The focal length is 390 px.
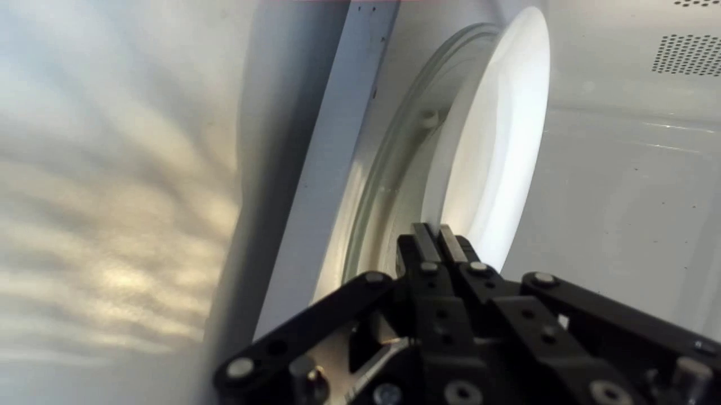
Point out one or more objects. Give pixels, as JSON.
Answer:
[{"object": "white plate", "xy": [498, 135]}, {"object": "glass turntable", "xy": [389, 189]}]

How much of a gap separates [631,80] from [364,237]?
26.3 centimetres

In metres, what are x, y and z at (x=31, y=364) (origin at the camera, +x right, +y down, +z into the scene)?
(-0.107, 0.054, 0.127)

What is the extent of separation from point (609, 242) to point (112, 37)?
1.276 feet

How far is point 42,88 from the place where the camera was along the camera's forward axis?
0.110 m

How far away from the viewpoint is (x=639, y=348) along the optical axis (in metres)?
0.096

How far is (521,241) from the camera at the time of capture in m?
0.383

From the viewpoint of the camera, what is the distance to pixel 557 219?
0.369m

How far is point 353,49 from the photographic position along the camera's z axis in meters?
0.180

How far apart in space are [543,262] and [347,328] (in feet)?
1.080

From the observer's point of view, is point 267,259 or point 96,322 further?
point 267,259

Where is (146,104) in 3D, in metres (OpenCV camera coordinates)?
(-0.073, -0.034, 0.135)

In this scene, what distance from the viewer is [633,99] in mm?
318

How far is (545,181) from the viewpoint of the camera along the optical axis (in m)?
0.376

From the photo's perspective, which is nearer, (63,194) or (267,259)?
(63,194)

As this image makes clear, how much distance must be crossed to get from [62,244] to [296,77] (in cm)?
12.0

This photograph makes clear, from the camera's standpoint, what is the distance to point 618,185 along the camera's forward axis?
34.5 cm

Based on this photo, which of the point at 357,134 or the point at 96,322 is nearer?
the point at 96,322
